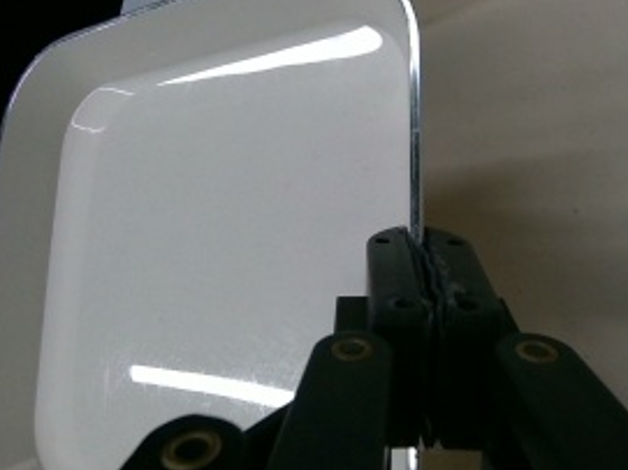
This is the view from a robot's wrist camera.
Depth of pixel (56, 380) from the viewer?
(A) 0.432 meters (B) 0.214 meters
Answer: B
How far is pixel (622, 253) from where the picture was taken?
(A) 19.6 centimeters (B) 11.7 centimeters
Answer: B
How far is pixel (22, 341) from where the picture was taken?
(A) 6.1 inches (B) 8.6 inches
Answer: B
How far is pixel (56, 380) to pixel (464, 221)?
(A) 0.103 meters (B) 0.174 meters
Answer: B
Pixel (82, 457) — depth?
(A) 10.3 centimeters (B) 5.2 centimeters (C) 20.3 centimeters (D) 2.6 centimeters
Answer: C
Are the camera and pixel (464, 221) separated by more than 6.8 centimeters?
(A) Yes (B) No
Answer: A
